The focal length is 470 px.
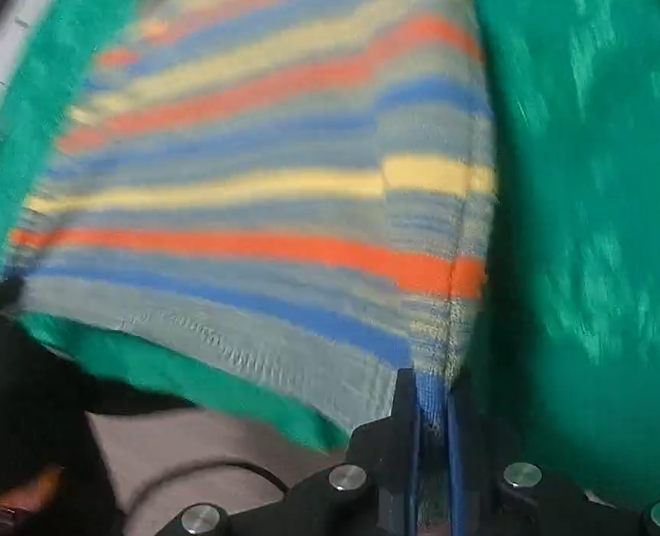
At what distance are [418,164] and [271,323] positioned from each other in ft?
0.287

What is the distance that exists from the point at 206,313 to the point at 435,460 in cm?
13.5

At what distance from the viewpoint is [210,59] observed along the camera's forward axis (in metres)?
0.262

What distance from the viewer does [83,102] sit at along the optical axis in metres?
0.359

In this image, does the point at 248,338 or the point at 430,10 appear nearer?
the point at 430,10

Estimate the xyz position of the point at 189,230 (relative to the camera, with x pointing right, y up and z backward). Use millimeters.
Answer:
(-72, 18, -234)

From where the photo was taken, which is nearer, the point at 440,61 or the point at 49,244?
the point at 440,61

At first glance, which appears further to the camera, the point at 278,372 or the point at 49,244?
the point at 49,244

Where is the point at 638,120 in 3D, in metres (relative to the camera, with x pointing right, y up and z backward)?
(0.100, 0.050, -0.127)

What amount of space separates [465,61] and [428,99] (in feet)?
0.073

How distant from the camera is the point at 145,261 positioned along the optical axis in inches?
9.84

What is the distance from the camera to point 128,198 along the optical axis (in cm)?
27.9

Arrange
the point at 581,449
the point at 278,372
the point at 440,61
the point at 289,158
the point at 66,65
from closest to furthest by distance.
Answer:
1. the point at 581,449
2. the point at 440,61
3. the point at 278,372
4. the point at 289,158
5. the point at 66,65

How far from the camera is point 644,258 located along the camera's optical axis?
0.117m

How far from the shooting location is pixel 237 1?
266 mm

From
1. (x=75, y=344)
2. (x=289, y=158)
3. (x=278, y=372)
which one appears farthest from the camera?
(x=75, y=344)

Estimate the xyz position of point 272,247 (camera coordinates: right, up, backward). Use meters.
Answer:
(-0.024, 0.009, -0.198)

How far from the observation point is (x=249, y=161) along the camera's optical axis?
8.72 inches

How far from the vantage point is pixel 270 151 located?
21.5 cm

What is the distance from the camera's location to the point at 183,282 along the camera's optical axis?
0.225 metres

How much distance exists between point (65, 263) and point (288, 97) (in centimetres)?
21.0

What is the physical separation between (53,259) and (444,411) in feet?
1.066
